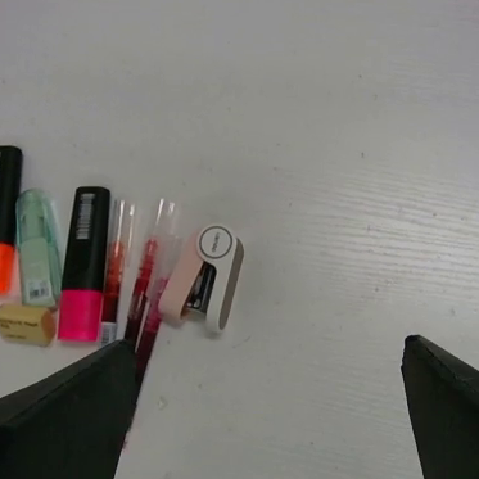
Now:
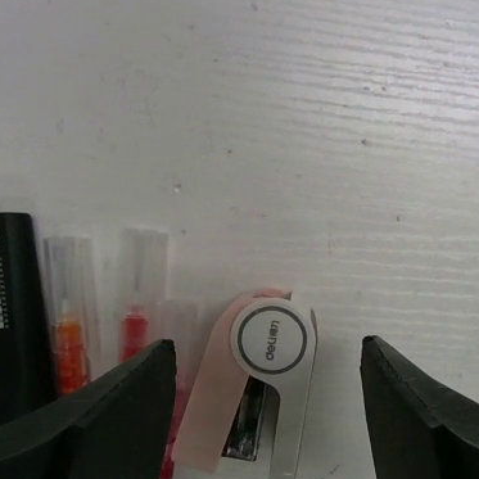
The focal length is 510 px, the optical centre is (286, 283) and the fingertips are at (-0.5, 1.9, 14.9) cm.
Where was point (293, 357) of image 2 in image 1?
[225, 250]
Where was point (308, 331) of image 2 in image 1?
[233, 238]
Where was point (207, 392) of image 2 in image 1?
[180, 272]
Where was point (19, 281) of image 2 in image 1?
[99, 218]
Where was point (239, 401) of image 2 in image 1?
[196, 276]
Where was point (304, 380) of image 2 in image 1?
[229, 262]
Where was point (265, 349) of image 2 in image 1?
[211, 246]
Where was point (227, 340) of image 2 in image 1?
[195, 243]
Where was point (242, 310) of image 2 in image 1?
[203, 228]
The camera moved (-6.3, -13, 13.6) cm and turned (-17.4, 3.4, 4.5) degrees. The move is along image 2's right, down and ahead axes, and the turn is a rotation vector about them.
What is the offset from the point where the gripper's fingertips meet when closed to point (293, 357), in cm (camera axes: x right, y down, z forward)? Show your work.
In image 1: (225, 250)
Lens distortion: small
Without the rotation = (225, 250) rotated by (17.4, -3.4, -4.5) degrees = (180, 92)
Shift in y = 92 − 357 = -265 px
Pixels from centre = 92 − 283 = -191 px
Depth = (focal length × move down − pixels from centre × move ahead) ÷ shift = (510 × (-13) − (-191) × 13.6) ÷ (-265) = (-6630 − (-2597.6)) ÷ (-265) = -4032.4 ÷ (-265) = 15.2 cm
Right of the camera = (x − centre x) × depth ÷ focal length = (293 − 286) × 15.2 ÷ 510 = 0.2 cm
Down from the camera = (y − centre y) × depth ÷ focal length = (357 − 283) × 15.2 ÷ 510 = 2.2 cm
From the fingertips = (right, down, depth) − fingertips = (0.2, 2.2, 15.2) − (-0.5, 1.9, 14.9) = (0.7, 0.3, 0.3) cm
Between the fingers? yes
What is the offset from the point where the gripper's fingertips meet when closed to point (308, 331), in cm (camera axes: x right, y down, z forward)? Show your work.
In image 1: (233, 238)
Lens distortion: small
Without the rotation = (233, 238) rotated by (17.4, -3.4, -4.5) degrees = (187, 77)
Shift in y = 77 − 331 = -254 px
Pixels from centre = 77 − 283 = -206 px
Depth = (focal length × move down − pixels from centre × move ahead) ÷ shift = (510 × (-13) − (-206) × 13.6) ÷ (-254) = (-6630 − (-2801.6)) ÷ (-254) = -3828.4 ÷ (-254) = 15.1 cm
Right of the camera = (x − centre x) × depth ÷ focal length = (308 − 286) × 15.1 ÷ 510 = 0.7 cm
Down from the camera = (y − centre y) × depth ÷ focal length = (331 − 283) × 15.1 ÷ 510 = 1.4 cm
From the fingertips = (right, down, depth) − fingertips = (0.7, 1.4, 15.1) − (-0.5, 1.9, 14.9) = (1.2, -0.5, 0.2) cm
Between the fingers? yes
